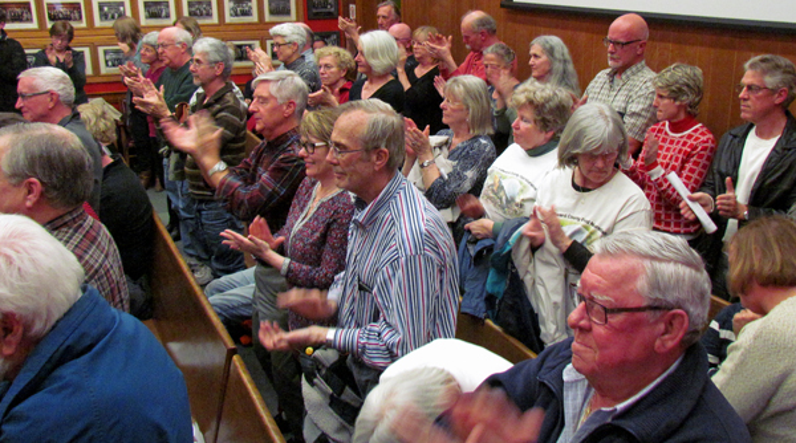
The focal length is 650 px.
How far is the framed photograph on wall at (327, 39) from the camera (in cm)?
953.1
